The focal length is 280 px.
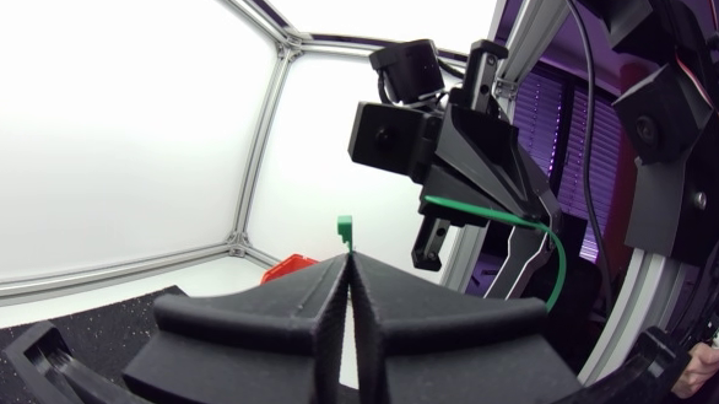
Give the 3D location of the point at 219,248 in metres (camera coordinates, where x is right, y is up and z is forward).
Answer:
(-0.465, -0.161, 0.835)

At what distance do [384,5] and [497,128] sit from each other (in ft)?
1.904

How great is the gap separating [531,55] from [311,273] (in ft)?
2.208

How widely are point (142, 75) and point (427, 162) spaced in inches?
24.83

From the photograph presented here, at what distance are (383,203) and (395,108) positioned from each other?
64.9cm

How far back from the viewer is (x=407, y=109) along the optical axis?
0.181 m

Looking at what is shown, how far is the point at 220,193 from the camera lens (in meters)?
0.825

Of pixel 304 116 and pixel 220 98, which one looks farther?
pixel 304 116

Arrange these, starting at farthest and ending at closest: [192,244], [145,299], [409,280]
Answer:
[192,244] > [145,299] > [409,280]

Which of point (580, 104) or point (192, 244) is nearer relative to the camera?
point (192, 244)

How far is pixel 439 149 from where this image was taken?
0.152 meters

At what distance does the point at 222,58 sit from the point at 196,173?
342 millimetres

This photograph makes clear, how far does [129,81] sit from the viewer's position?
0.401 m

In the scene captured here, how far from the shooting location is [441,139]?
0.150m

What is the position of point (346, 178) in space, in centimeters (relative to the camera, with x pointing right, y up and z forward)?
(-3.9, 7.1, 84.8)

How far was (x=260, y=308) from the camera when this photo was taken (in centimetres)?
4.6

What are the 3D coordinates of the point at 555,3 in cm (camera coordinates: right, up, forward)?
(32.9, 31.6, 28.1)

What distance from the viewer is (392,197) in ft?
2.671

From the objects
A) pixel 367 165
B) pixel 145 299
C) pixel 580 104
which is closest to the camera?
pixel 367 165

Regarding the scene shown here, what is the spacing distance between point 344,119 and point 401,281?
2.703ft

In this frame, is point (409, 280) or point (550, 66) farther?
point (550, 66)

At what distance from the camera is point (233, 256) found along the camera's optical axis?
2.932ft

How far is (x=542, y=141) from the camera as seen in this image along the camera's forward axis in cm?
222.4
